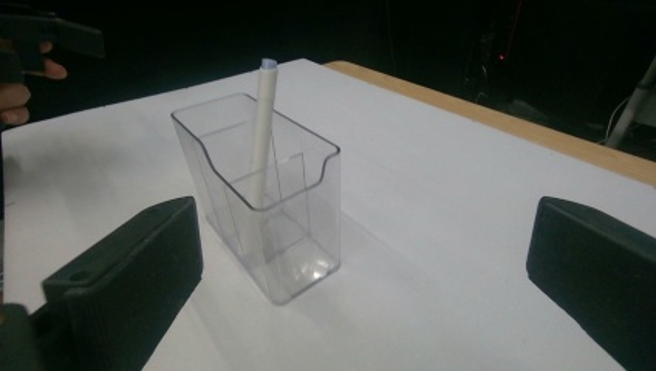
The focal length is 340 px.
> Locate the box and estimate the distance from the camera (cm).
(259, 194), 22.5 centimetres
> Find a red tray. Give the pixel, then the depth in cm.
no red tray visible
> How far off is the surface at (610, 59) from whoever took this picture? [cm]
approximately 145.1 centimetres
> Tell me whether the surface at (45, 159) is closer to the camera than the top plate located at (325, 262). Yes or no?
top plate not visible
